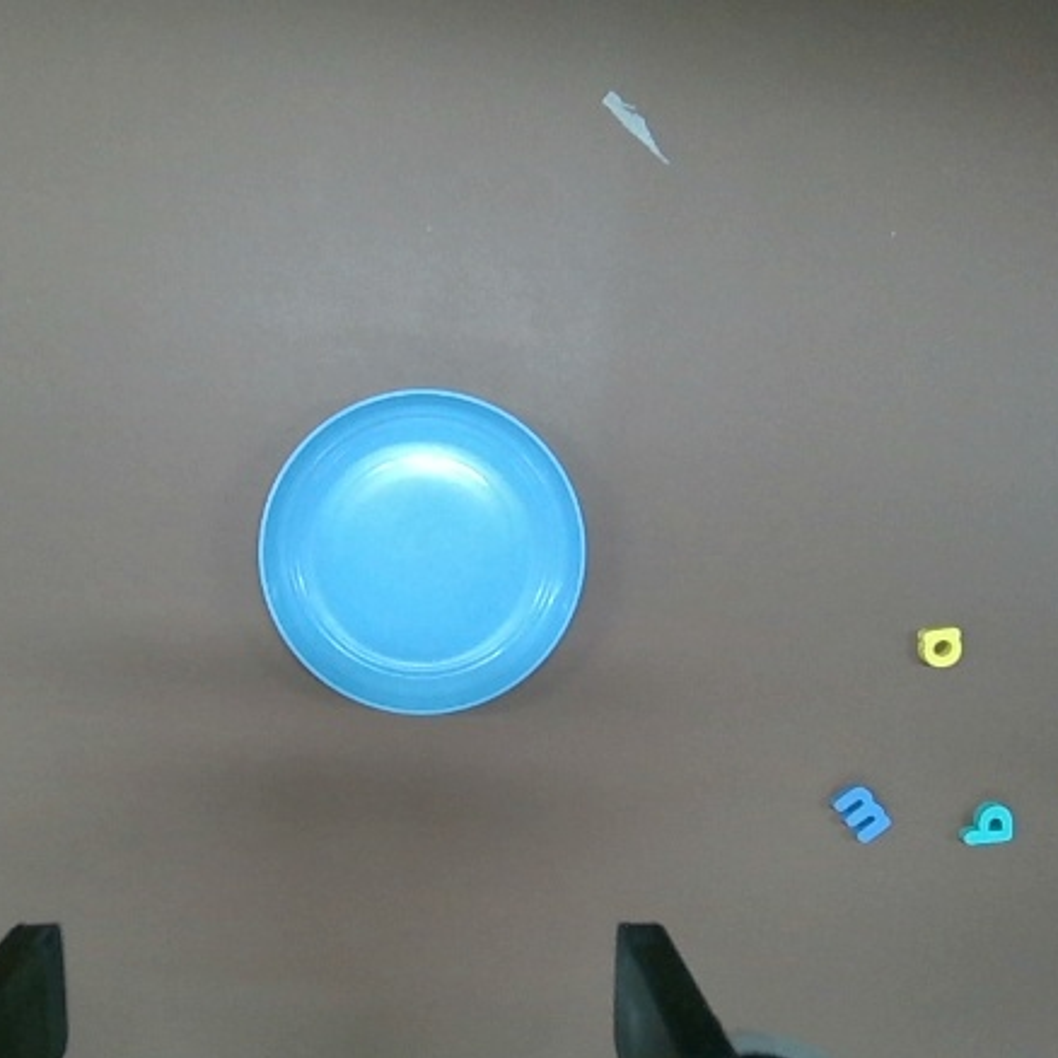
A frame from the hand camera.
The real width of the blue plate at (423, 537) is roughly 19.6 centimeters.
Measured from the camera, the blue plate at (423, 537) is 57.9 centimeters away.
